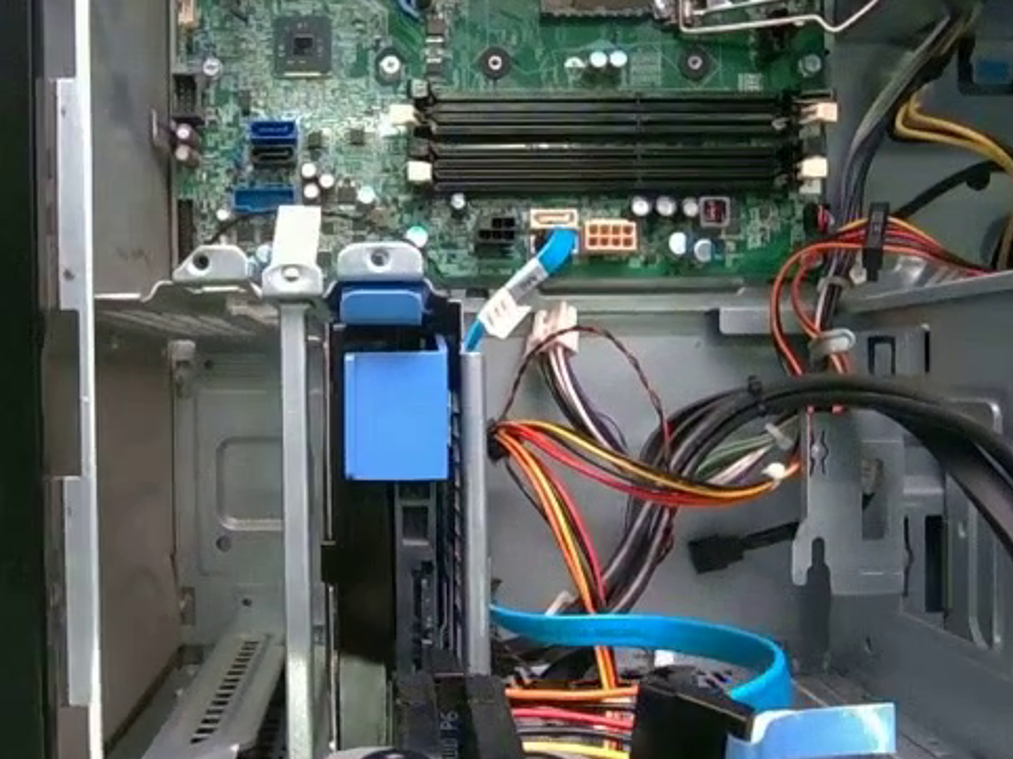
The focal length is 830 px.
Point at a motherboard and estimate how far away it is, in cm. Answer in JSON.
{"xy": [449, 66], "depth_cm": 31.1}
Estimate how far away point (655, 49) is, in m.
0.311
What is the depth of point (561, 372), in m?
0.301
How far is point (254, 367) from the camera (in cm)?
32.6
